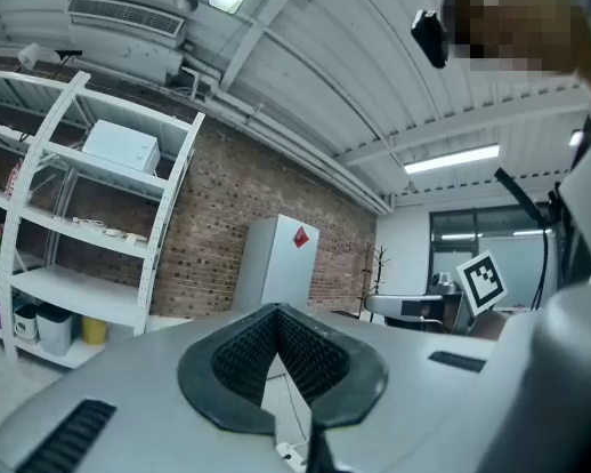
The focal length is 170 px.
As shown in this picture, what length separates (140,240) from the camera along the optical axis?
94.5cm

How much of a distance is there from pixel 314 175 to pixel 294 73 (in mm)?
1458

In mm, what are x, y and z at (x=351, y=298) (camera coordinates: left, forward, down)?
(-1105, 3255, 1209)

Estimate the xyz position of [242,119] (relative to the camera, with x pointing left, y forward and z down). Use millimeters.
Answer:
(533, 1513, -1231)

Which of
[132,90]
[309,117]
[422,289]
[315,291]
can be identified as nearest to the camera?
[132,90]

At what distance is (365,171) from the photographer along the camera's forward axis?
2.916 meters

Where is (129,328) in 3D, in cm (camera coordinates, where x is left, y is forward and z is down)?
(96.5, 69.6, 58.5)

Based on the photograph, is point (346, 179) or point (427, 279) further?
point (427, 279)

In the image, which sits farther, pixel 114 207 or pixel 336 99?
pixel 336 99

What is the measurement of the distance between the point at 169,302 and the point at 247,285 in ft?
2.563

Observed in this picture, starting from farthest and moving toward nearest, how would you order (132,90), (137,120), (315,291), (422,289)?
(422,289) → (315,291) → (132,90) → (137,120)

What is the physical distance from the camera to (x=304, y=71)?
49.85 inches

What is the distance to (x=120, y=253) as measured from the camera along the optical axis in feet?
3.447

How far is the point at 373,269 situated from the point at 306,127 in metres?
3.115

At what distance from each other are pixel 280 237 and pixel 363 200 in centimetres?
250.5

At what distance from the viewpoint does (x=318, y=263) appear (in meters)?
2.625

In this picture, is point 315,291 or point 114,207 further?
point 315,291

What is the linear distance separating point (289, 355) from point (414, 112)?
2397 millimetres

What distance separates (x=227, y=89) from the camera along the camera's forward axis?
52.20 inches

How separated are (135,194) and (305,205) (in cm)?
204.7

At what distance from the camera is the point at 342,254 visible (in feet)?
9.911

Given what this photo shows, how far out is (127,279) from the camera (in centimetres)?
108.9

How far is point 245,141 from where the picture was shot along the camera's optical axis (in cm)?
182.5
